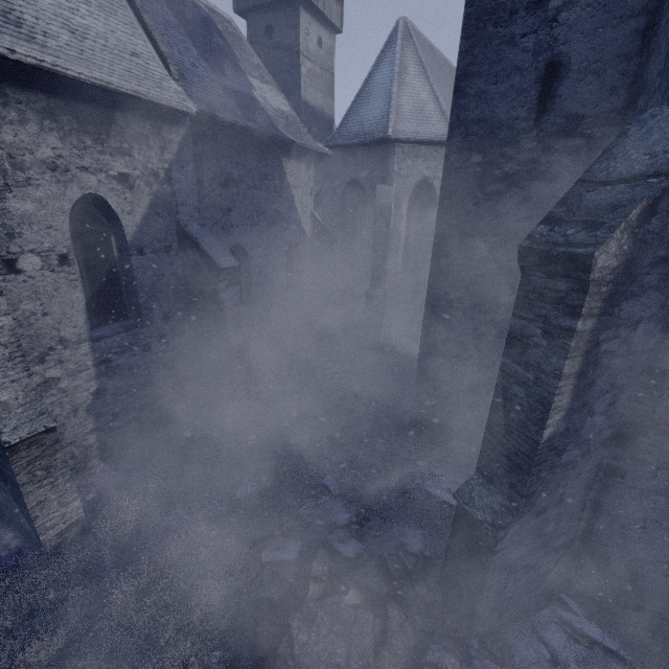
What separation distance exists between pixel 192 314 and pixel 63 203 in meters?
3.37

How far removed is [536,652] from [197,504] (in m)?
5.28

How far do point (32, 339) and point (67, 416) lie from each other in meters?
1.65

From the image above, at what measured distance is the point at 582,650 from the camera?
4.11 metres

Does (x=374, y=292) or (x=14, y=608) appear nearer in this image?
(x=14, y=608)

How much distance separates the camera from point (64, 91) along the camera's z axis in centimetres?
552

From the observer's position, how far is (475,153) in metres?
5.67

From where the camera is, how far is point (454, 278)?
20.9ft

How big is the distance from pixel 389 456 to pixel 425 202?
9.99 metres

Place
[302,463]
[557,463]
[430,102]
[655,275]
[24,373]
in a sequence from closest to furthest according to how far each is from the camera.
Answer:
[655,275] < [557,463] < [24,373] < [302,463] < [430,102]

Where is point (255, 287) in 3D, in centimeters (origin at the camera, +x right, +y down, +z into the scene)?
(-262, -154, 1110)

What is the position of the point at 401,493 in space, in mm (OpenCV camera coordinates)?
(1256, 2969, 6230)

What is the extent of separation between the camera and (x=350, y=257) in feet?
47.2

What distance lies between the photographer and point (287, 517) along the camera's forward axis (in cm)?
582

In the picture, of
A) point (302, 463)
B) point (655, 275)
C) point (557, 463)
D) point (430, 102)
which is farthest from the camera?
point (430, 102)

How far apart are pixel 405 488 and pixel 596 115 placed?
267 inches

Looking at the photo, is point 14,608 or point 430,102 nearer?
point 14,608

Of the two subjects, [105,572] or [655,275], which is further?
[105,572]

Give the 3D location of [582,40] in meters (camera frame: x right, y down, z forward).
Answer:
(3.49, -4.14, 4.70)

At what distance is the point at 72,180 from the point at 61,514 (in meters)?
5.58

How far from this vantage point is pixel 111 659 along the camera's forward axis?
3848mm

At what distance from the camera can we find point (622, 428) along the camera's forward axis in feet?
12.2

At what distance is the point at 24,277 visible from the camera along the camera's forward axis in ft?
18.0
